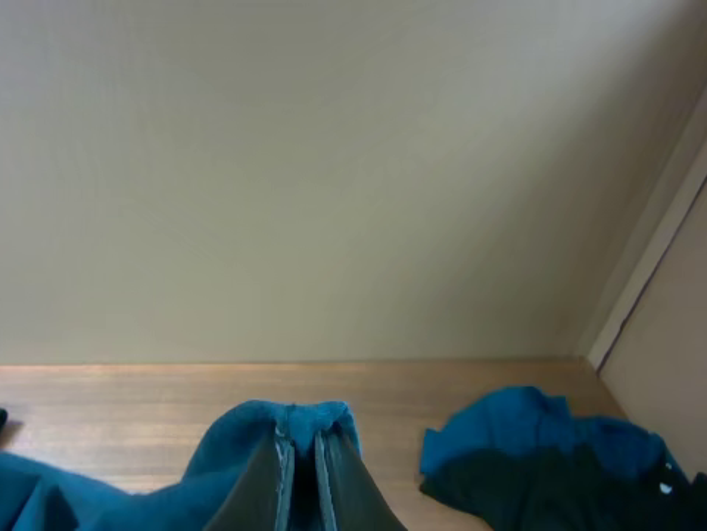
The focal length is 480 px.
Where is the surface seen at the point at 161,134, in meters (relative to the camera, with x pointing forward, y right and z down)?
(0.601, -0.250, -0.170)

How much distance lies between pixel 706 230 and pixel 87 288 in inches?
36.45

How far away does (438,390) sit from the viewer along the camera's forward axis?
34.24 inches

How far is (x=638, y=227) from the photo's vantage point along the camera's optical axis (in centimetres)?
77.6

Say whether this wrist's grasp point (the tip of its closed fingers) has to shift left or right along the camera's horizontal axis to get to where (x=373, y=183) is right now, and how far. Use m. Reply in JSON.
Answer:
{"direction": "right", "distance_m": 0.035}

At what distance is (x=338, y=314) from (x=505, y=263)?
290 millimetres

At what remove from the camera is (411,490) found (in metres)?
0.71

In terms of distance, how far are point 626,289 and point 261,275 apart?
619 mm

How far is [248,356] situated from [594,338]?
0.65 metres

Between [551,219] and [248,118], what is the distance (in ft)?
1.55

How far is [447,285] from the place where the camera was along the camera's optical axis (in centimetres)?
81.6

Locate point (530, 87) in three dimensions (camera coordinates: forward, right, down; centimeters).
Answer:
(61.8, 22.2, -22.3)

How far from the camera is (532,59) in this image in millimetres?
596

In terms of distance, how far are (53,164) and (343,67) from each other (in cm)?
40.6

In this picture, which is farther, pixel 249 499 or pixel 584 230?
pixel 584 230

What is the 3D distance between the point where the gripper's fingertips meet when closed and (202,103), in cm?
57.2

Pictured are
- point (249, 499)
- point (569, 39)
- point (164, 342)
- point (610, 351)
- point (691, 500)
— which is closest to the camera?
point (249, 499)

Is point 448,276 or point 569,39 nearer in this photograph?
point 569,39

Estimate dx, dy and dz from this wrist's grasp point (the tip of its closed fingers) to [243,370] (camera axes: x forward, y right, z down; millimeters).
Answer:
(779, -196, 161)

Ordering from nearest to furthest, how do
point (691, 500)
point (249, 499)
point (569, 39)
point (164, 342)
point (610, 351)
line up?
point (249, 499)
point (569, 39)
point (691, 500)
point (164, 342)
point (610, 351)

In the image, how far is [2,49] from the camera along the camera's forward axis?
1.696 feet

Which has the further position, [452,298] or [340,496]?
[452,298]

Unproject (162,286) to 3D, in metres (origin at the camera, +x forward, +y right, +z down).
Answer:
(0.758, -0.312, 0.035)

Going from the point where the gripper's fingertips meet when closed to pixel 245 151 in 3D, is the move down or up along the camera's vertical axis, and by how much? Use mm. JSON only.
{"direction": "up", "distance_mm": 187}

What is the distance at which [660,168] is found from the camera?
712 mm

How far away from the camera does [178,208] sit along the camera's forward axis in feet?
2.20

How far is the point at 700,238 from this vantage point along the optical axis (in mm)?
709
